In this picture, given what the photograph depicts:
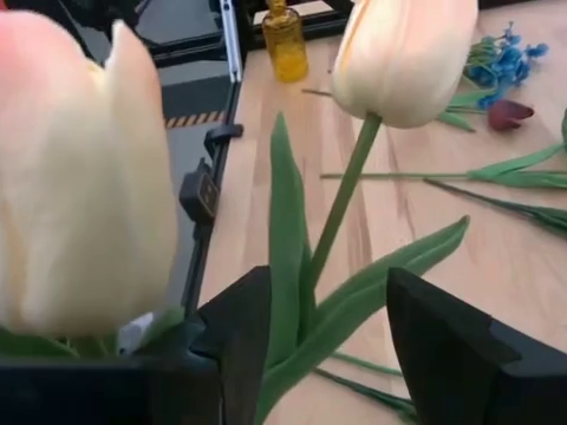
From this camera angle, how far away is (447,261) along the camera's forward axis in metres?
0.37

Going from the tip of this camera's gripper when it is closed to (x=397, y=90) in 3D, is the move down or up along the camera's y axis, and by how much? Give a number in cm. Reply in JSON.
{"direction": "up", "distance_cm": 5.0}

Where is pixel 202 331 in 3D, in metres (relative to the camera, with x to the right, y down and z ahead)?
(-0.014, 0.021, 0.067)

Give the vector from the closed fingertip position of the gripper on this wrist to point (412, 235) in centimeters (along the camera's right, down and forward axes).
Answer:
(12.4, 0.6, 29.5)

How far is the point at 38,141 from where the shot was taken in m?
0.05

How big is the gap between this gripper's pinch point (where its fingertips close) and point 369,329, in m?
0.26

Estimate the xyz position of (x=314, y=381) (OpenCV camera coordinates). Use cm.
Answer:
(2.7, 14.6, 32.6)

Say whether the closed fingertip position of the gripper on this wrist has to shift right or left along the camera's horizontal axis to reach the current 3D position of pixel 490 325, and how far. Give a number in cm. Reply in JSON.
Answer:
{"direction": "right", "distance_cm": 2.5}

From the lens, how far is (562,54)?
55.1 centimetres

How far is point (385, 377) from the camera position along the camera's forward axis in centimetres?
31.6

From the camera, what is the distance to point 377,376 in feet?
1.04

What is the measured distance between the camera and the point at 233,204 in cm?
49.4

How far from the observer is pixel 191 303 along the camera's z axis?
0.41 metres

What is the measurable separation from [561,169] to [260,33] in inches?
23.46

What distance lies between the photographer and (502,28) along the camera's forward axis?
635 mm

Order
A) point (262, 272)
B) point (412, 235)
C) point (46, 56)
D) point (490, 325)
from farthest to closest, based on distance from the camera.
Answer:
point (412, 235), point (262, 272), point (490, 325), point (46, 56)

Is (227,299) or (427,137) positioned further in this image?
(427,137)

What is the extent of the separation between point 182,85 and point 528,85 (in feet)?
1.92

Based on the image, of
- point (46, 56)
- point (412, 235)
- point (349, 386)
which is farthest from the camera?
point (412, 235)

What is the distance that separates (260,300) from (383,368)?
27.8 cm

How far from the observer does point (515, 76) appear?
0.52 metres

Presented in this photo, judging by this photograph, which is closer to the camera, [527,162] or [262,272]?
[262,272]

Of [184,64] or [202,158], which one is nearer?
[202,158]

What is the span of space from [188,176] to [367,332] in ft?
0.91

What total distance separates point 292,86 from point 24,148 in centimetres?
64.1

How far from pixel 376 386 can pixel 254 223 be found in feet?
0.76

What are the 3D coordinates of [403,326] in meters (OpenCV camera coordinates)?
(0.029, 0.028, 0.091)
